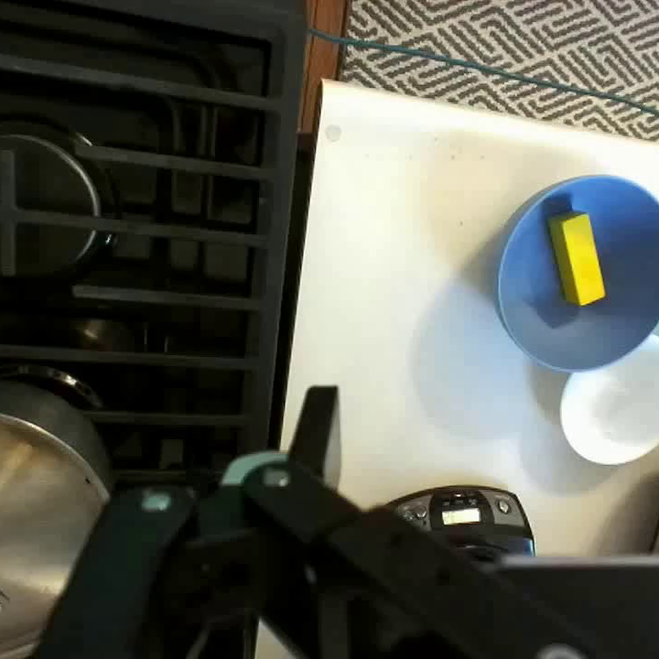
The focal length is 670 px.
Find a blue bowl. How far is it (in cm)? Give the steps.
Pixel: (629, 275)
Opposite edges: (554, 369), (618, 177)
Size in the image = √((618 - 554)² + (369 - 177)²) = 202 px
Actual size ≈ 16.5 cm
Depth = focal length × actual size / size in the image = 670 × 16.5 / 202 = 54.7 cm
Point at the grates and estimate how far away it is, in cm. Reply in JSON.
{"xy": [190, 356], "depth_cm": 52.7}
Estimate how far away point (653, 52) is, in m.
1.38
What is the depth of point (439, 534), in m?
0.60
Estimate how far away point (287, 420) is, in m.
0.58
